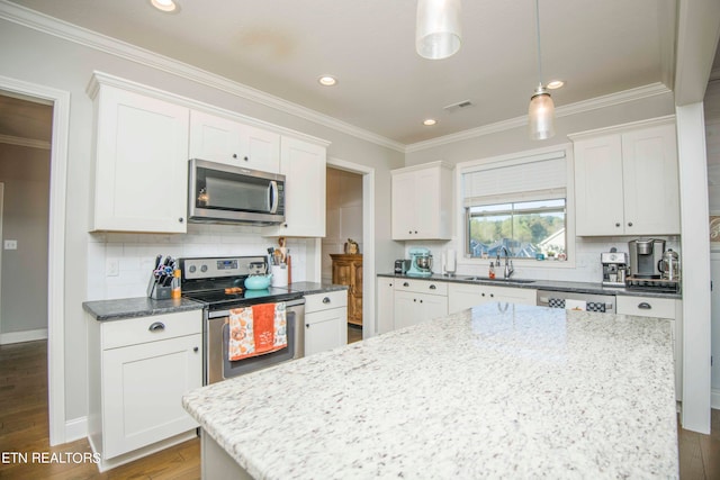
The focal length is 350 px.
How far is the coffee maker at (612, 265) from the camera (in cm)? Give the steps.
Edges: (614, 248), (614, 286)
Real size ~ 33.3 cm
Apparent size = 286 - 248 = 38 px
Distance from the camera = focal length * real size / apparent size = 350 * 33.3 / 38 = 306.7 cm
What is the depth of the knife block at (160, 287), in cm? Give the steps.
Edges: (148, 288), (171, 288)
Real size ~ 16.3 cm
Apparent size = 171 - 148 = 23 px
Distance from the camera = focal length * real size / apparent size = 350 * 16.3 / 23 = 248.0 cm
